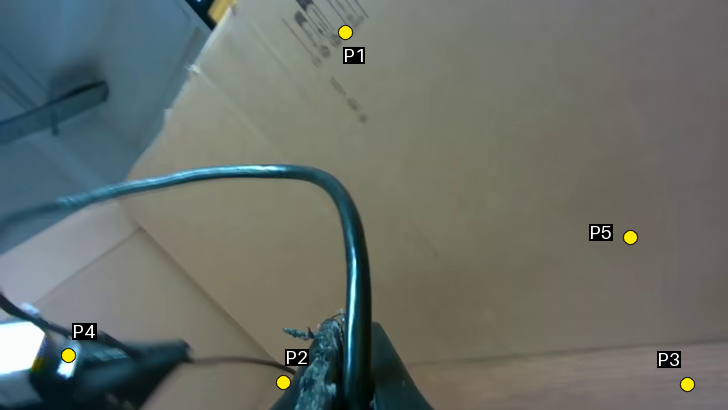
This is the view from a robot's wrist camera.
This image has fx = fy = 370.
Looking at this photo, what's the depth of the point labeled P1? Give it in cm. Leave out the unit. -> 47.3
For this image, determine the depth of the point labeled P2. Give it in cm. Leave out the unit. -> 121.4
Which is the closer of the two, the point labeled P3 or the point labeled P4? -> point labeled P4
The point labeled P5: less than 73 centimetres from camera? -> yes
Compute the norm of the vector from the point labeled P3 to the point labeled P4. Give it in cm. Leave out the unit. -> 70.8
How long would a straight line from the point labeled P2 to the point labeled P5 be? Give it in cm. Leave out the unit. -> 110.9
